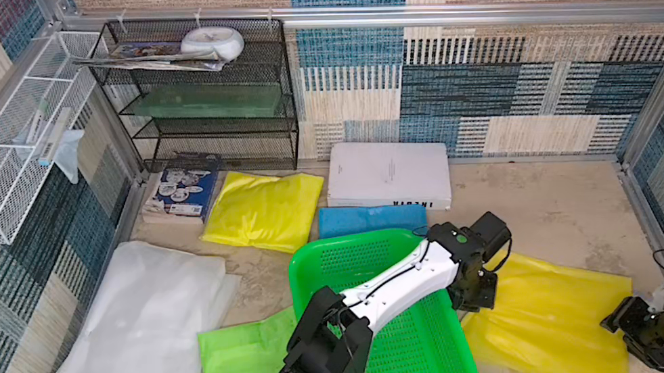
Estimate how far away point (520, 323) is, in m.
0.941
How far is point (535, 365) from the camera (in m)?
0.902
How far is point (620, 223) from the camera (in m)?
1.126
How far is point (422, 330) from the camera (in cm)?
93.8
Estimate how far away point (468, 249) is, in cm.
74.3
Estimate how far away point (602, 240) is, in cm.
109.2
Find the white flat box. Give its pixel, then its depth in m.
(360, 173), 1.161 m
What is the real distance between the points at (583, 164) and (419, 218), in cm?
45.3
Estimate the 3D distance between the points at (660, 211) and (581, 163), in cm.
20.3
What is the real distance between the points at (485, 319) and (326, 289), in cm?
41.5
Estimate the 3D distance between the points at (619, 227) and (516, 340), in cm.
39.9
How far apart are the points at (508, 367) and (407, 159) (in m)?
0.516
